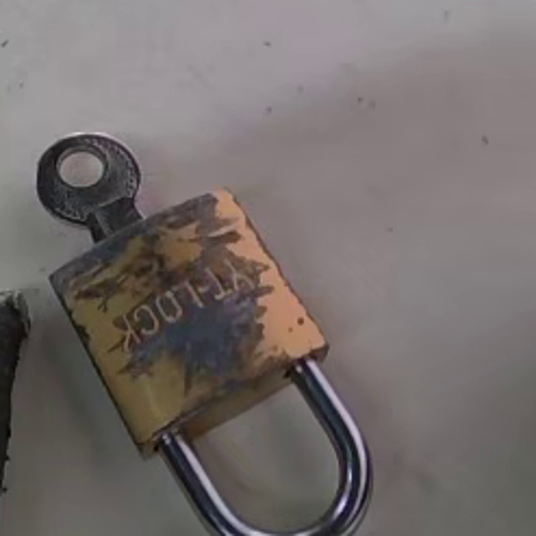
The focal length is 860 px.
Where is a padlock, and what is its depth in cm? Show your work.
Pixel: (194, 326)
Opposite edges: (110, 391), (294, 293)
Span in pixels = √((294 − 110)² + (391 − 293)²) = 208 px
True span ≈ 2.2 cm
Distance = focal length × true span ÷ span in pixels = 860 × 2.2 ÷ 208 = 9.1 cm
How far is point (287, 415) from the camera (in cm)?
9.9
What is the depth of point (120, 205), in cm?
10.7
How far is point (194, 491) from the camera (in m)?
0.090
